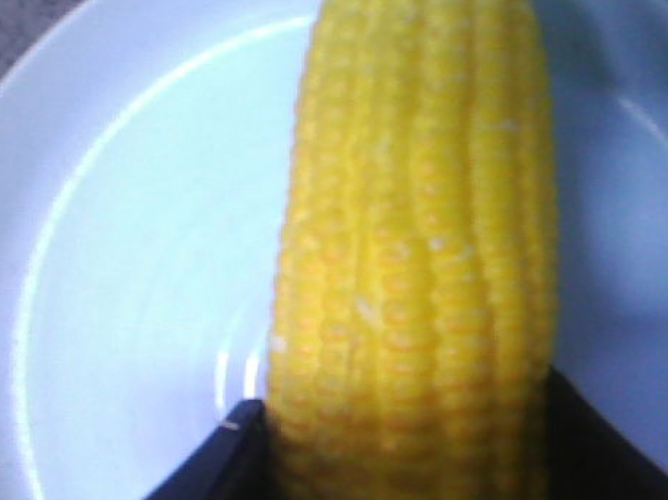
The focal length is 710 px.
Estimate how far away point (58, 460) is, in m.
0.158
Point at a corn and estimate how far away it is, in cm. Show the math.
Location: (415, 297)
Edge pixels: (278, 271), (553, 271)
Span in the image = 553 - 278 = 275 px
Real span ~ 4.1 cm
Distance = focal length * real span / span in the image = 710 * 4.1 / 275 = 10.6 cm
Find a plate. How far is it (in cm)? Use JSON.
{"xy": [111, 202], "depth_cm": 15.6}
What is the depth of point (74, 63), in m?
0.144
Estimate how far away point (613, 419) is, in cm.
13.5
